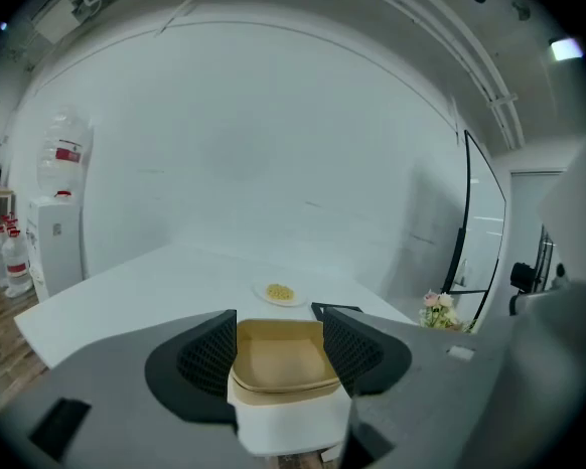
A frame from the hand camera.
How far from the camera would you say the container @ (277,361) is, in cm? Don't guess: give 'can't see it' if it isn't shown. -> 20.5 centimetres
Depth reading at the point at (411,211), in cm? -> 79.2 centimetres
